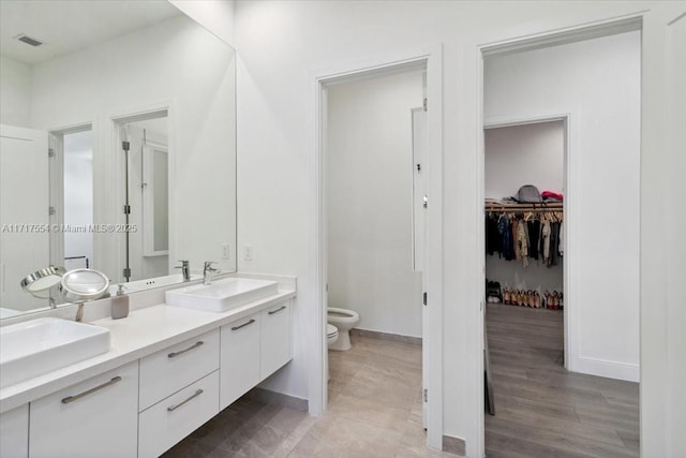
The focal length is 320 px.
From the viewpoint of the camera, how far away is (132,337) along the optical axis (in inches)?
51.7

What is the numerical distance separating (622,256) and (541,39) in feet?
6.58

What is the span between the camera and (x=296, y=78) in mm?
2121

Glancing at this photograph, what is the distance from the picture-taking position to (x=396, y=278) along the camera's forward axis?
11.0 ft

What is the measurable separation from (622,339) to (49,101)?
4.07 meters

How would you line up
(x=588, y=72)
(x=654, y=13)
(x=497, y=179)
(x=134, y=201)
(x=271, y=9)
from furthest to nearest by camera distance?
(x=497, y=179)
(x=588, y=72)
(x=271, y=9)
(x=134, y=201)
(x=654, y=13)

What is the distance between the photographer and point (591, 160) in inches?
105

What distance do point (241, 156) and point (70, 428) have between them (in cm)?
175

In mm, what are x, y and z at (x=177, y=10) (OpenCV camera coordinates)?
(-1030, -1360, 1980)

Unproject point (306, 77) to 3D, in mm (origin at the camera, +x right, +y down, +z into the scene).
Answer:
(-241, -985, 2076)

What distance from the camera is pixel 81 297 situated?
1.39 meters

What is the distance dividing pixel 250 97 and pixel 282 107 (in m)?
0.30

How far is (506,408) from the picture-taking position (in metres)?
2.18

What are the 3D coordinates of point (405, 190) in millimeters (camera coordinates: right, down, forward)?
(648, -399, 3293)

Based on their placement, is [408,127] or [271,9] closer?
[271,9]

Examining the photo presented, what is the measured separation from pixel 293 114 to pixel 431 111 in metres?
0.91

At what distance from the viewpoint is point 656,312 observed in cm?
139

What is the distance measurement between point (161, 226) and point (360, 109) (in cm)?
237

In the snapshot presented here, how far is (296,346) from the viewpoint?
216 cm

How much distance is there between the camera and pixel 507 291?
5164 mm

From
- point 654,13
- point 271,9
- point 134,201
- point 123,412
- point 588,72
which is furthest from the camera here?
point 588,72

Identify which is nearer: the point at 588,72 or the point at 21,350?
the point at 21,350

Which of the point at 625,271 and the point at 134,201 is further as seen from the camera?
the point at 625,271
